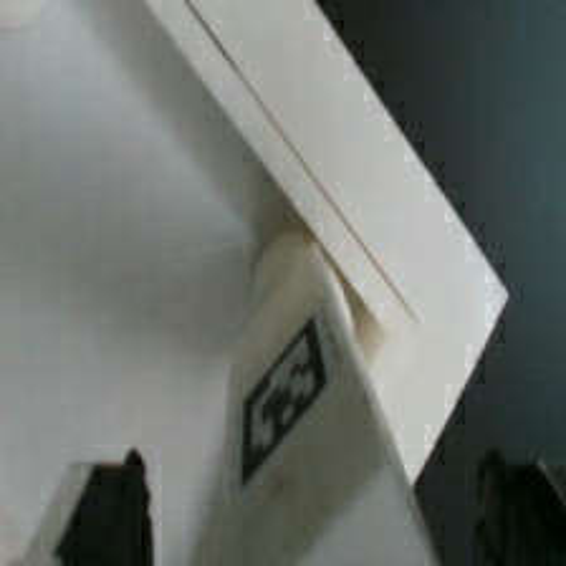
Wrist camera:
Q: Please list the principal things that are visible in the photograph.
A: White part with patterned marker, white edged corner, dark gripper fingers
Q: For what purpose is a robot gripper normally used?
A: A robot gripper is normally used to grasp, hold and move objects.
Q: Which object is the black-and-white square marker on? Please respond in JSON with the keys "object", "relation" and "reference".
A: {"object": "black-and-white square marker", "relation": "on", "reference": "white elongated part"}
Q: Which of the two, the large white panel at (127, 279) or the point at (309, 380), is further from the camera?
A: the large white panel
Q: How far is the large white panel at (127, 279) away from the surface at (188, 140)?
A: 1.4 inches
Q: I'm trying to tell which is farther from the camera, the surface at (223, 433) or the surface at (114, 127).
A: the surface at (223, 433)
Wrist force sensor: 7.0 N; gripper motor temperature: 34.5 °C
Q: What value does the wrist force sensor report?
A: 7.0 N
